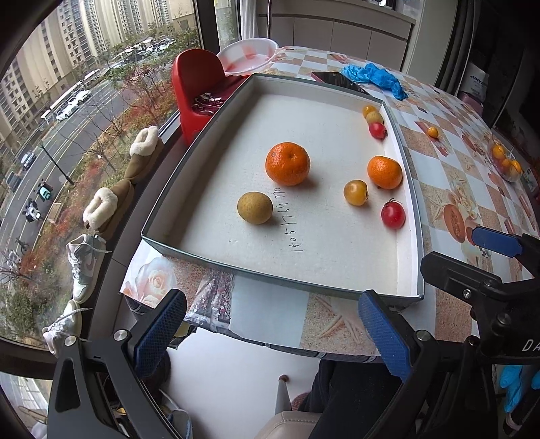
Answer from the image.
Need depth of the large orange mandarin located at (287,164) from the camera. Use a full sentence. Answer: From where the picture was taken, the large orange mandarin located at (287,164) is about 16.3 cm away.
If I'm looking through this camera, how far away is the yellow-orange tomato-like fruit located at (355,192)? Use a full sentence. Answer: The range from the camera to the yellow-orange tomato-like fruit located at (355,192) is 16.8 cm.
Is the distance from the camera to the surface at (387,103) greater than the distance to the round tan-brown fruit located at (255,207)? Answer: Yes.
Find the distance between the white liner located at (239,138) and the camera. Use a full sentence. Answer: The z-distance from the camera to the white liner located at (239,138) is 22.4 cm.
Looking at this photo, what's the depth of the surface at (424,88)? Use a full sentence. Answer: From the look of it, the surface at (424,88) is 40.0 cm from the camera.
How far into the scene is the surface at (313,244), counting from the camera? Use a full sentence. Answer: The camera depth at the surface at (313,244) is 16.4 cm.
So how far away from us is the surface at (269,267) in this picture? Use a full sentence. Answer: The surface at (269,267) is at a depth of 15.6 cm.
